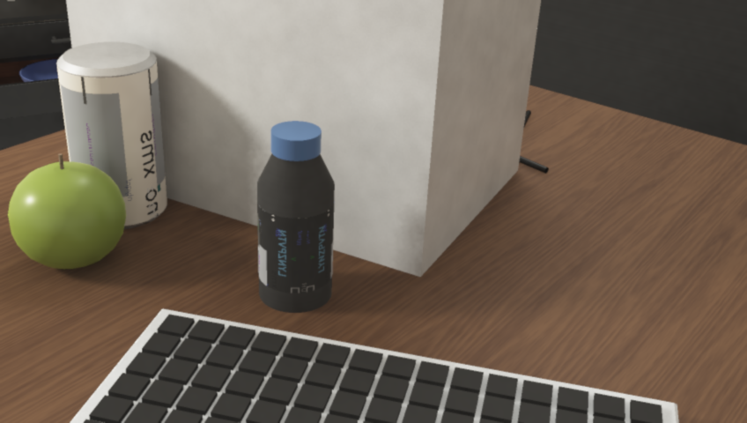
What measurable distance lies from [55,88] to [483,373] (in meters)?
1.707

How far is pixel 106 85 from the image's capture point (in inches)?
22.88

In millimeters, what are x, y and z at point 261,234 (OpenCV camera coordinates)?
(-69, 14, 541)

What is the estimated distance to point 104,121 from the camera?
592mm

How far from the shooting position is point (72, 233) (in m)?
0.551

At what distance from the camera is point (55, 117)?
2.040 meters

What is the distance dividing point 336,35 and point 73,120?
193 millimetres

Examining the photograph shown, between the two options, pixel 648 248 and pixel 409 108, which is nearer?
pixel 409 108

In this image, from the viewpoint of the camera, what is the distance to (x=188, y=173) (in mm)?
662

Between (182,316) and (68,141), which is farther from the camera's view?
(68,141)

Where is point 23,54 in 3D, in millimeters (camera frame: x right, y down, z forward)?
(-811, -364, 2032)

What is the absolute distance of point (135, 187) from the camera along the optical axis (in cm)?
62.2

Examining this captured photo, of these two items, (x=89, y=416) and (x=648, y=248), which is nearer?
(x=89, y=416)

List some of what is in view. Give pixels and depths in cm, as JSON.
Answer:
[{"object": "can", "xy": [116, 121], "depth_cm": 59.4}]

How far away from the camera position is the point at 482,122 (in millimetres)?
633

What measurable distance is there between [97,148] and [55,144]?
7.19 inches

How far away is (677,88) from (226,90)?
24.98 inches

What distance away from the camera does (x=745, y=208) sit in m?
0.713
